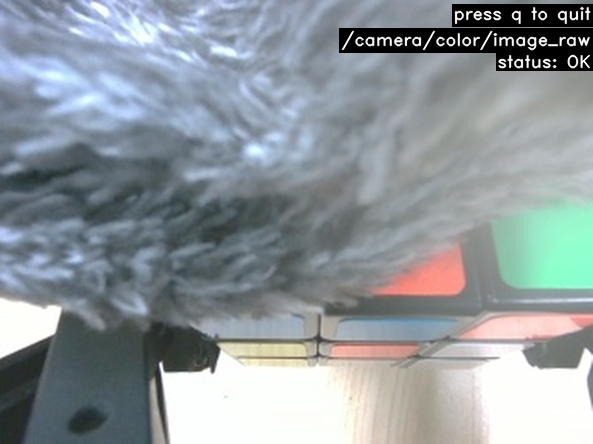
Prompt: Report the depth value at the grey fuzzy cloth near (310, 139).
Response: 0.051 m.

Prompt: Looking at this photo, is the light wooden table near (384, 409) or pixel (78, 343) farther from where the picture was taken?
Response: The light wooden table near (384, 409).

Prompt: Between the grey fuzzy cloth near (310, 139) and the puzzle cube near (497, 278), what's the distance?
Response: 0.037 m.

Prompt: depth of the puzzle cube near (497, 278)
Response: 0.061 m.

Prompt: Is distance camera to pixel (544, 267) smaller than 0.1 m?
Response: Yes.

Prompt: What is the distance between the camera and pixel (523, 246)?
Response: 0.062 m.

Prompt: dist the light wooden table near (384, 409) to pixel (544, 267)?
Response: 0.087 m.

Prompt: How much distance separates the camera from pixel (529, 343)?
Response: 0.079 m.

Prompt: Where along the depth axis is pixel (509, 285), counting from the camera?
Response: 0.060 m.

